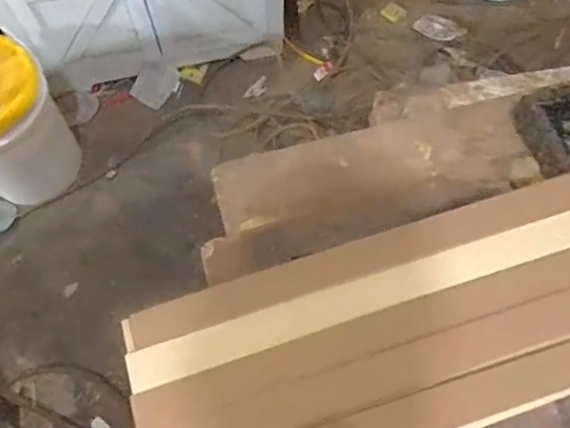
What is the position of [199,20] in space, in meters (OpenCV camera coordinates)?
(-0.235, -0.535, 1.462)

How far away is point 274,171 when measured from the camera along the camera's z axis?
2.690 ft

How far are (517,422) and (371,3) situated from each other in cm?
146.5

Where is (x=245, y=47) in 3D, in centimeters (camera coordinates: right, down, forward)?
(-11.8, -49.6, 157.6)

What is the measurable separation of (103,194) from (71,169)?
0.15m

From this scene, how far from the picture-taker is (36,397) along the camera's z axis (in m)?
1.28

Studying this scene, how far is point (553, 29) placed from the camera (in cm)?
157.6

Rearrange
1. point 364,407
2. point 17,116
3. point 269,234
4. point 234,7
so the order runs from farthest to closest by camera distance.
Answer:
point 234,7 > point 17,116 > point 269,234 > point 364,407

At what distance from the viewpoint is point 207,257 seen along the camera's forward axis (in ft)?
2.45

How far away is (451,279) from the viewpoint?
22.32 inches

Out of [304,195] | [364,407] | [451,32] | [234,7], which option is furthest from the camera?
[451,32]

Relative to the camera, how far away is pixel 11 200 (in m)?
1.46

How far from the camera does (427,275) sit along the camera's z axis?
22.35 inches

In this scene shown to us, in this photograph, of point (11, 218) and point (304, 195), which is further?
point (11, 218)

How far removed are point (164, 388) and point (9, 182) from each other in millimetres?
1095

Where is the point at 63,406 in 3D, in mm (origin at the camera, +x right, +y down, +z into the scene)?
(-528, 461, 1269)

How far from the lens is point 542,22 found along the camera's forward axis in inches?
61.89

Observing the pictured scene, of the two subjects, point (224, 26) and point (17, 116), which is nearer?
point (17, 116)

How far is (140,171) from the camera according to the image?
1.49 metres

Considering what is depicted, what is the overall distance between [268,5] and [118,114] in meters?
0.56

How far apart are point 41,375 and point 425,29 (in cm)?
147.5

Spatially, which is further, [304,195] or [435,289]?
[304,195]

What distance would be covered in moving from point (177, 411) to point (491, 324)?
0.33 meters
